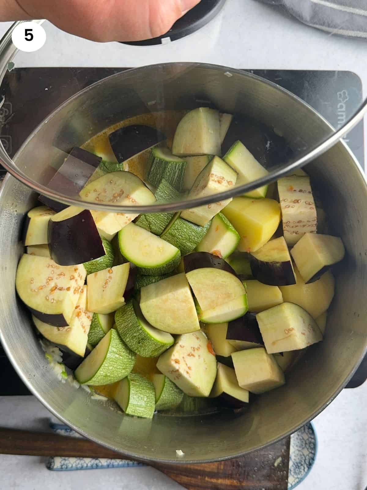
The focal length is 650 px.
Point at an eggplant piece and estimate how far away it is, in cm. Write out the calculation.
Position in the image: (71, 176)
Edge pixels: (48, 205), (90, 153)
Size in the image = sqrt((90 - 48)**2 + (205 - 153)**2) = 67 px
True size ~ 5.0 cm
Depth = focal length * true size / size in the image = 650 * 5.0 / 67 = 48.5 cm
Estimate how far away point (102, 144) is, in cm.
50.8
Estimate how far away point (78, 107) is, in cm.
51.3
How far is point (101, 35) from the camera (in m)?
0.419
